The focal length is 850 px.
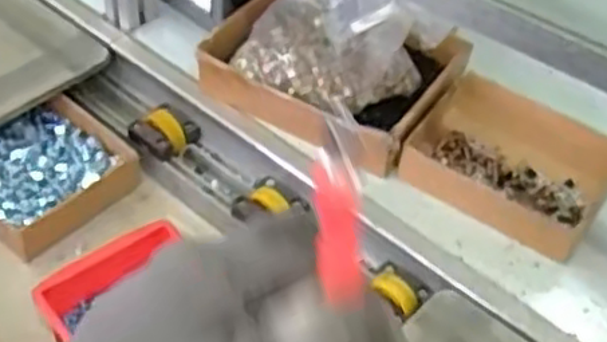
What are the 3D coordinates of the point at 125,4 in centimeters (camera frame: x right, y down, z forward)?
(-19.6, -18.3, 93.2)

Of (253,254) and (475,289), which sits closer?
(253,254)

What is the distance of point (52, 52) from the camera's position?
894mm

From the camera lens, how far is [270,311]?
24.5 centimetres

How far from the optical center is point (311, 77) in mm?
797

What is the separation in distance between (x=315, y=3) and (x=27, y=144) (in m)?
0.332

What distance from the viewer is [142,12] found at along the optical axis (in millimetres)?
948

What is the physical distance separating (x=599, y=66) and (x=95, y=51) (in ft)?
1.866

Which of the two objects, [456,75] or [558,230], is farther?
[456,75]

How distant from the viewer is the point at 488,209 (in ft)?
2.526

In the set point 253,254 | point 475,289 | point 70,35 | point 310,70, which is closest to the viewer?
point 253,254

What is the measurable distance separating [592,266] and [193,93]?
0.423 metres

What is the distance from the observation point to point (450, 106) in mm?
842

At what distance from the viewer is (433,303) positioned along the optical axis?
2.303 ft

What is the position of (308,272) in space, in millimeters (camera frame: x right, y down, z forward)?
(2, 30, 249)

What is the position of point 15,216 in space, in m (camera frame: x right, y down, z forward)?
(-0.272, 0.043, 0.804)

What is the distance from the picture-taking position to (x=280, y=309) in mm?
244

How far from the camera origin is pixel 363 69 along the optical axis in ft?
2.665

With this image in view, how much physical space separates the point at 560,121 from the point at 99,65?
480 millimetres

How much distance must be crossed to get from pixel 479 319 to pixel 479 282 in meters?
0.040

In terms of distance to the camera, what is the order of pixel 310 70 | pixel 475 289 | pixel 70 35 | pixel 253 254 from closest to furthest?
pixel 253 254, pixel 475 289, pixel 310 70, pixel 70 35

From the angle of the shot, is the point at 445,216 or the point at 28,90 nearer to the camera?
the point at 445,216

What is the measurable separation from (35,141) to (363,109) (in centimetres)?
34.7
